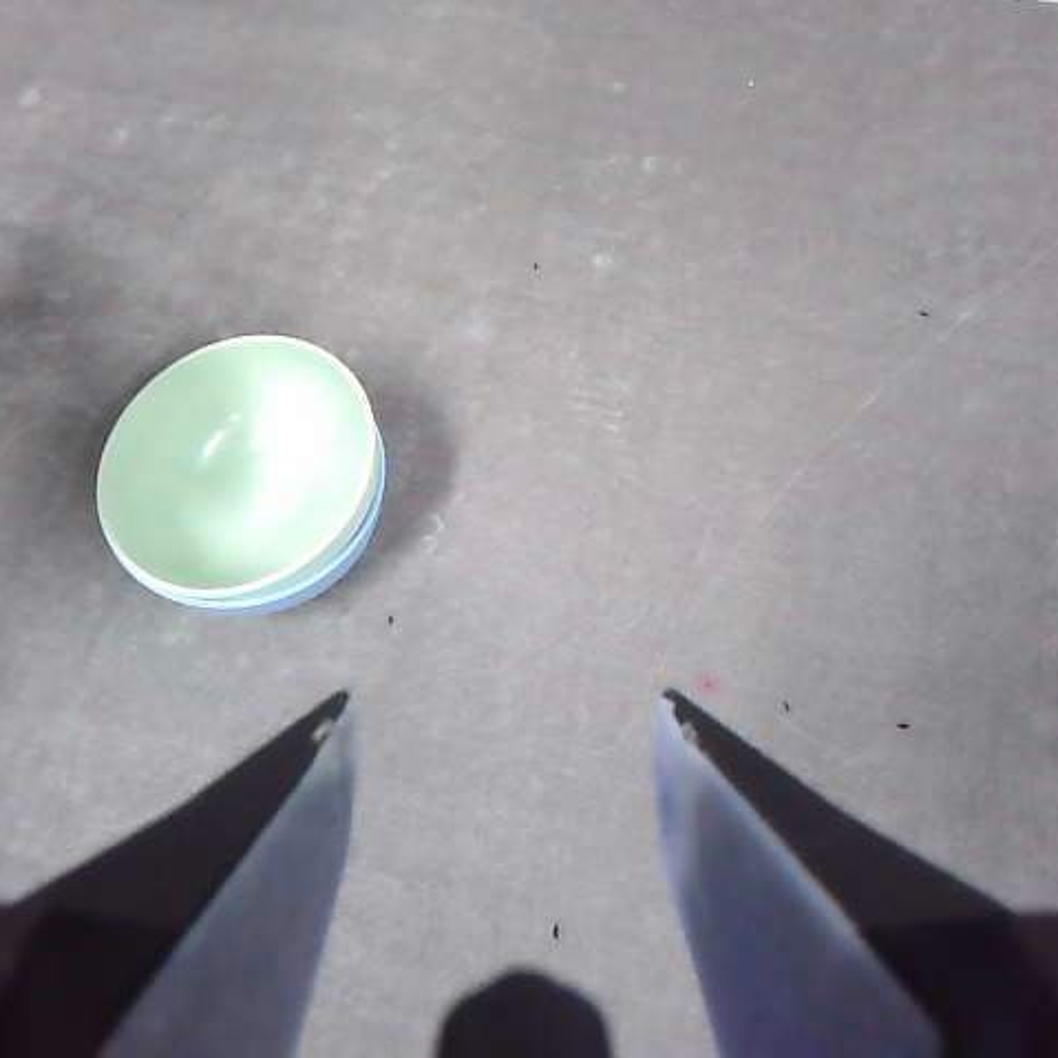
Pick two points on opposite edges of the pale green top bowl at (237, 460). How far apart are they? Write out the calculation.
True span ≈ 13.3 cm
Edge pixels: (111, 545), (362, 389)
Span in the image = √((362 − 111)² + (545 − 389)²) = 296 px
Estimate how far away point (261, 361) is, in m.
0.494
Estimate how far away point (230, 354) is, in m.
0.491
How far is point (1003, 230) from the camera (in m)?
0.588
